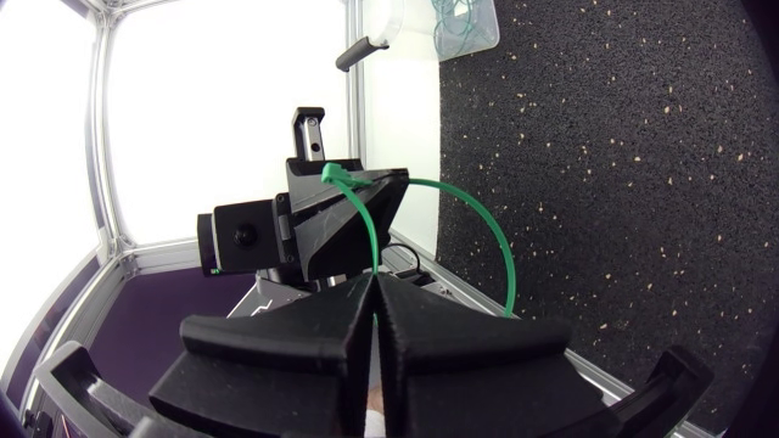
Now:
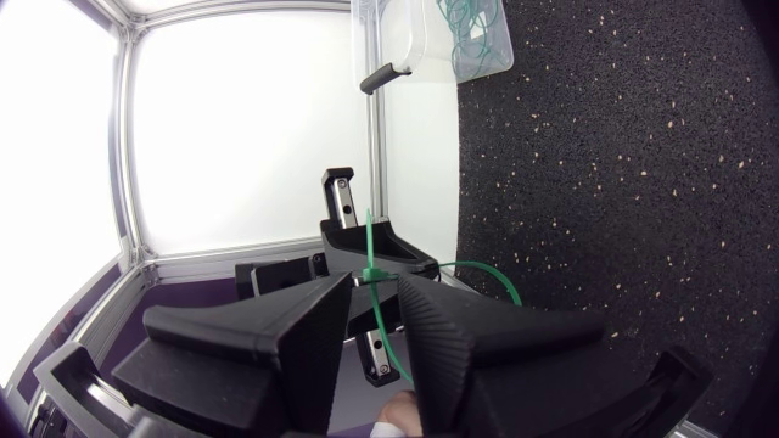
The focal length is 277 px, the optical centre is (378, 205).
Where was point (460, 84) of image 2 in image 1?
[442, 62]
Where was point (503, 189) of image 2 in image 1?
[486, 171]
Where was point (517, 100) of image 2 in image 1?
[502, 79]
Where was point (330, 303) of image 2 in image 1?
on the gripper
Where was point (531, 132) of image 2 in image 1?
[516, 112]
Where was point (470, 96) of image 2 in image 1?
[452, 75]
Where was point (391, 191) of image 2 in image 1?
hidden
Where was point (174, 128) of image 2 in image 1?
[150, 113]
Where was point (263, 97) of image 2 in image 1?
[239, 79]
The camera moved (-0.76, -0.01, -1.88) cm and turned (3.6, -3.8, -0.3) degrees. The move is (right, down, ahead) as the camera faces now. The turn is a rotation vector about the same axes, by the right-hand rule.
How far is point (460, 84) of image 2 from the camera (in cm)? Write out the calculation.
Match in image 1: (442, 62)
Lens distortion: too large to triangulate
Depth by eye ≈ 42.7 cm
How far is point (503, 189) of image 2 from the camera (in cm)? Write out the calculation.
Match in image 1: (486, 171)
Lens distortion: too large to triangulate
Depth by eye ≈ 37.5 cm
